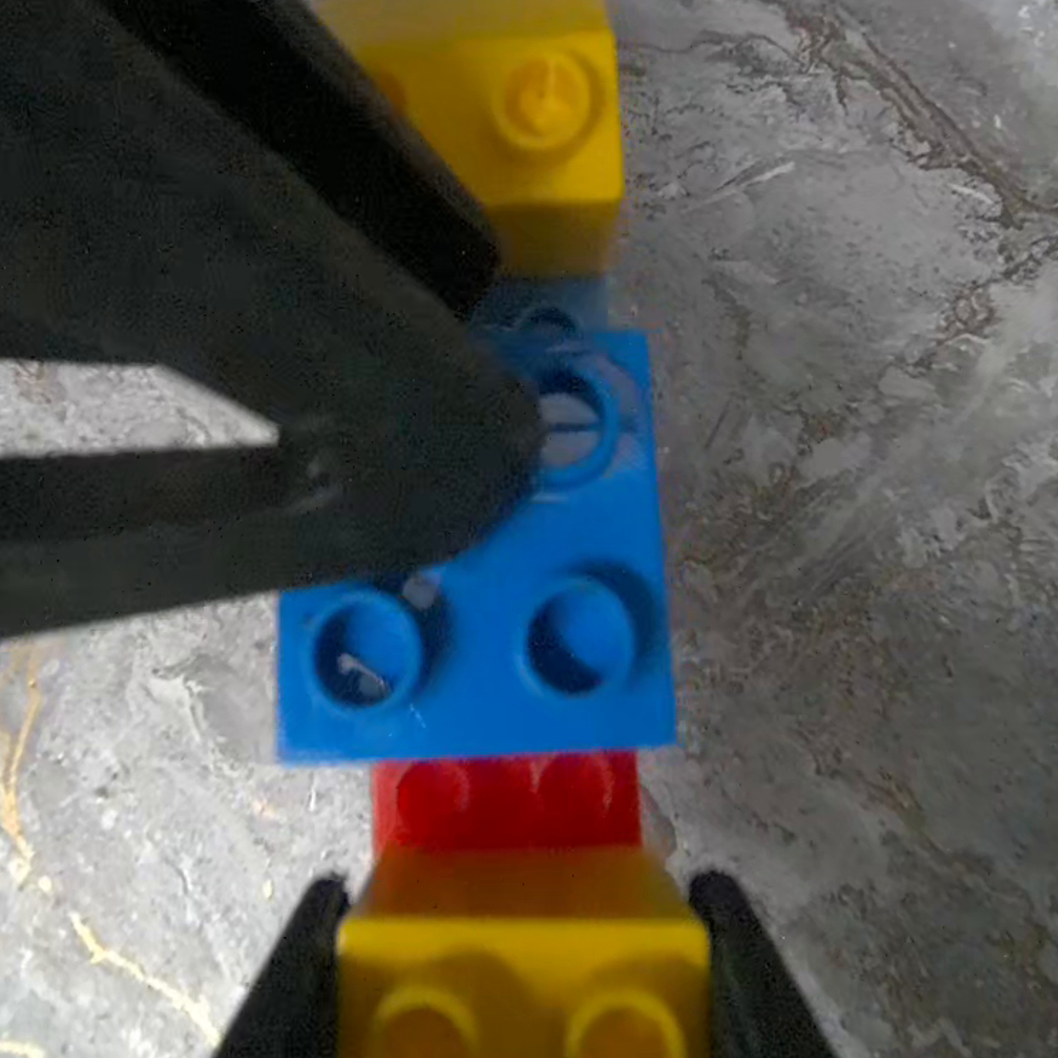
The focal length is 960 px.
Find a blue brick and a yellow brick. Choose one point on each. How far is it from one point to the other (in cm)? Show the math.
Blue brick: pixel (506, 652), depth ≈ 7.8 cm
Yellow brick: pixel (526, 967), depth ≈ 8.0 cm
Gap in the image plane ≈ 2.5 cm
Depth gap = 8.0 - 7.8 = 0.2 cm
Distance = √(gap in the image plane² + depth gap²) = √(2.5² + 0.2²) = 2.5 cm
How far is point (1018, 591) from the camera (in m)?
0.207
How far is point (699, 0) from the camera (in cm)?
24.7
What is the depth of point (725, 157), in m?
0.236
